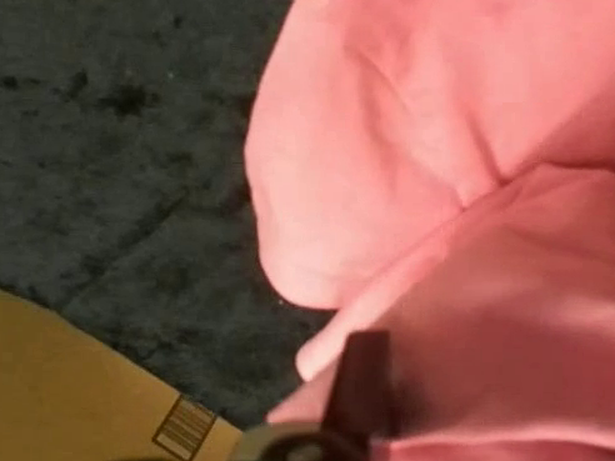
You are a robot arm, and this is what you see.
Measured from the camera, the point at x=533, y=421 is 0.15 m away.
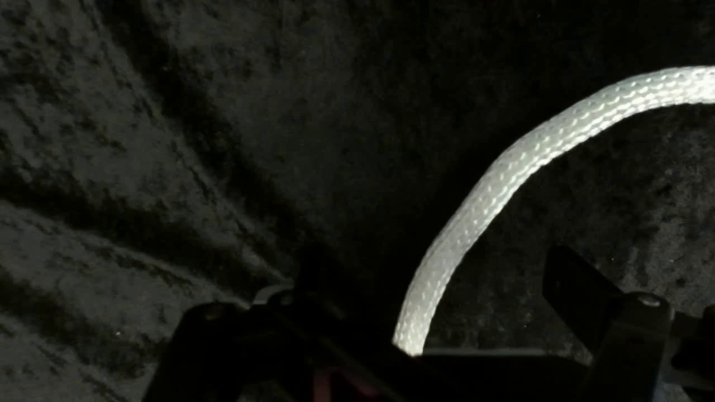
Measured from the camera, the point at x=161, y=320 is 0.18 m away.
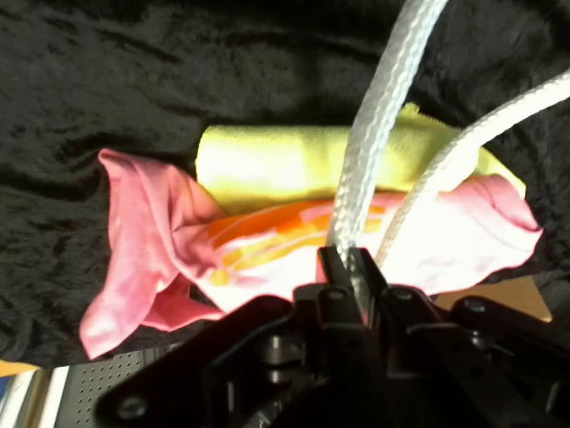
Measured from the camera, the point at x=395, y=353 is 0.12 m away.
